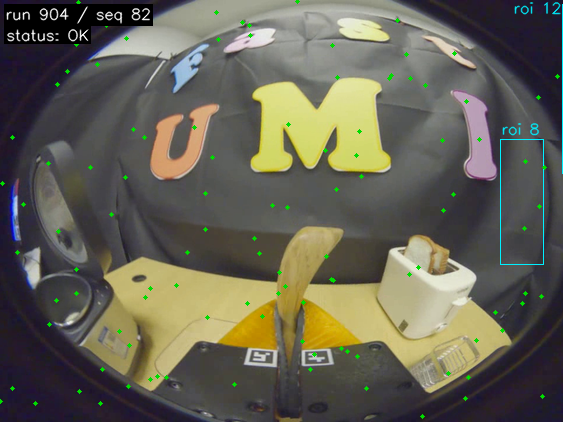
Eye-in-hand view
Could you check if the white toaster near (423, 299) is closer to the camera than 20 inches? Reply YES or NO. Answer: YES
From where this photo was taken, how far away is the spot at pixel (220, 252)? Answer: I'd say 23.1 inches.
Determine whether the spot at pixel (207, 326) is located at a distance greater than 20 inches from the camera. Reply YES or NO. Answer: NO
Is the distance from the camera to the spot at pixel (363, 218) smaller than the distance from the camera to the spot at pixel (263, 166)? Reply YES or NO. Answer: YES
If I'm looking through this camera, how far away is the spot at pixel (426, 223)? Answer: I'd say 15.3 inches.
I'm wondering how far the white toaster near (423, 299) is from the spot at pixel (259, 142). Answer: Straight line: 21.9 inches.
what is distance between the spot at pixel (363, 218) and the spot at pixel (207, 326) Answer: The distance is about 17.8 inches.
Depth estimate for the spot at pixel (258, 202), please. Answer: Roughly 20.5 inches.
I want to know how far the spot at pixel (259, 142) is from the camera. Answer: It's roughly 19.9 inches from the lens.
